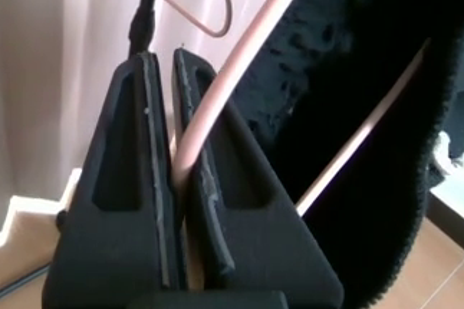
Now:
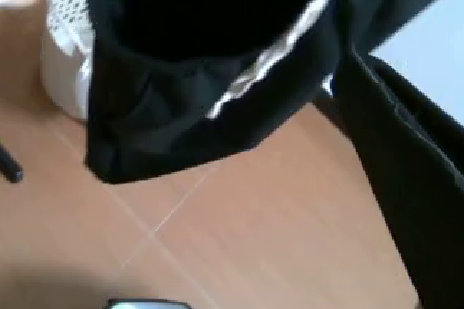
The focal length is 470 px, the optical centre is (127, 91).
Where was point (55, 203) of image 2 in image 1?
out of view
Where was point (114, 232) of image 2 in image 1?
out of view
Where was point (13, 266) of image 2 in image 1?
out of view
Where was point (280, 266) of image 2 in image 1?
out of view
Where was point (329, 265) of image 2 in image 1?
out of view
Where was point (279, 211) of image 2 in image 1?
out of view
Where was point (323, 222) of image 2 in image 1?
out of view
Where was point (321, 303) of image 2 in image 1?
out of view
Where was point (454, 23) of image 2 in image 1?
out of view
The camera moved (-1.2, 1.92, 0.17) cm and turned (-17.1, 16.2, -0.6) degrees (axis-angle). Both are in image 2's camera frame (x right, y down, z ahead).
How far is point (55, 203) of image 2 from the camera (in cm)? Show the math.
Same point in image 1: out of view, so can't triangulate
Estimated depth ≈ 118.6 cm
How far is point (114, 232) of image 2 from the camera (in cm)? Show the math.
Same point in image 1: out of view, so can't triangulate
Estimated depth ≈ 118.9 cm
